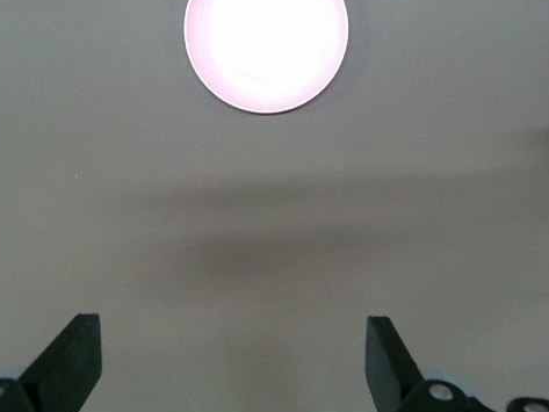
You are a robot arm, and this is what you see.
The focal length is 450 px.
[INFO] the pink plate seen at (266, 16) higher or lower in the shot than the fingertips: Higher.
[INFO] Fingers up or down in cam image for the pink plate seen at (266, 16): Up.
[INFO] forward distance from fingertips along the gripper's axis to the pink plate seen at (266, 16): 40.4 centimeters.
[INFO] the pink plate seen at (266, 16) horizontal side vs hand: Right.
